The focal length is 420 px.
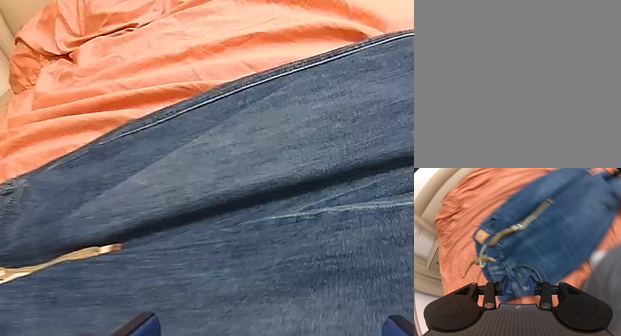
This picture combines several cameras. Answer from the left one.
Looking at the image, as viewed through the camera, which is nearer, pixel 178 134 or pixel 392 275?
pixel 392 275

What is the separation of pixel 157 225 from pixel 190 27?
0.451 metres

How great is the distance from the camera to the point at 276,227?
0.284 metres

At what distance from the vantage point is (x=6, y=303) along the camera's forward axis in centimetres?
34.4

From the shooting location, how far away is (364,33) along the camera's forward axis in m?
0.417

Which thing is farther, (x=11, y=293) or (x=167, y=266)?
(x=11, y=293)

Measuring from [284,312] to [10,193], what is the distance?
468 mm

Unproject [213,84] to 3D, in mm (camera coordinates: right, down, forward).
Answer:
(6, -99, 500)

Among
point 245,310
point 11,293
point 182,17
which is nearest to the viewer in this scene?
point 245,310

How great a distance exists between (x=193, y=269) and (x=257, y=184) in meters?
0.082

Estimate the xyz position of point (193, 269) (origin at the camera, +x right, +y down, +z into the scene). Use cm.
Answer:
(-1.1, 7.2, 29.6)

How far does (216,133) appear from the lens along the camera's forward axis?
1.376 feet

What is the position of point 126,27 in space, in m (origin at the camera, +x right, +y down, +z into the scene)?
(-0.184, -0.311, 0.898)

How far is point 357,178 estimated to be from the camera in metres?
0.290

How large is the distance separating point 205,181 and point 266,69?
0.176 m

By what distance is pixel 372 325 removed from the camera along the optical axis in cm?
20.0

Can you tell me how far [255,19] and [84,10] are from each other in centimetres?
57.6

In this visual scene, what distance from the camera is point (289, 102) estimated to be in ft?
1.287

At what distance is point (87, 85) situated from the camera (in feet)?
2.315

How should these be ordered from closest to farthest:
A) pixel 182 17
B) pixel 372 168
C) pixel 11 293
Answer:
pixel 372 168 → pixel 11 293 → pixel 182 17

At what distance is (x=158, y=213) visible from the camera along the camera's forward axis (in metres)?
0.368

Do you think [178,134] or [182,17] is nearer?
[178,134]

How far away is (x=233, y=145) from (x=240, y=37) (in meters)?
0.221
